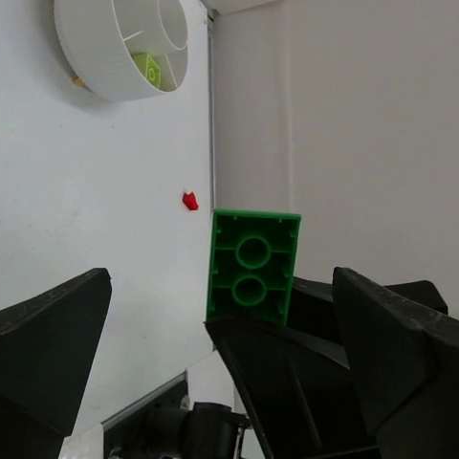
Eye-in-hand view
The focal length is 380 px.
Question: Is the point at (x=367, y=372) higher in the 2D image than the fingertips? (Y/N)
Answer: N.

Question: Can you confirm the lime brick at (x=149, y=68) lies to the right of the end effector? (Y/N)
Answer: N

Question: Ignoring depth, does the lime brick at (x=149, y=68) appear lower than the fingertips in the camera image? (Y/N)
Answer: N.

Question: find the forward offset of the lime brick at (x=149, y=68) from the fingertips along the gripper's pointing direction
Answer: 341 millimetres or so.

